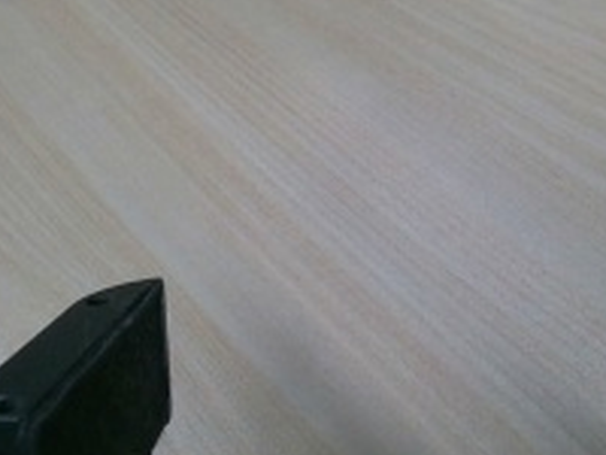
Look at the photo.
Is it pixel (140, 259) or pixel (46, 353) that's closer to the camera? Pixel (46, 353)
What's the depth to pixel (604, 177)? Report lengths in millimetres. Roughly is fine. 143 millimeters
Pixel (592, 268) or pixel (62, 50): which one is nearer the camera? Pixel (592, 268)
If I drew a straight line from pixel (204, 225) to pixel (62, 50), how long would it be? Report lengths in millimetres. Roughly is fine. 80 millimeters
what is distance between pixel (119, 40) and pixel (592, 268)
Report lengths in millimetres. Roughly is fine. 143 millimeters
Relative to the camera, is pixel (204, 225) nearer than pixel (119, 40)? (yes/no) Yes
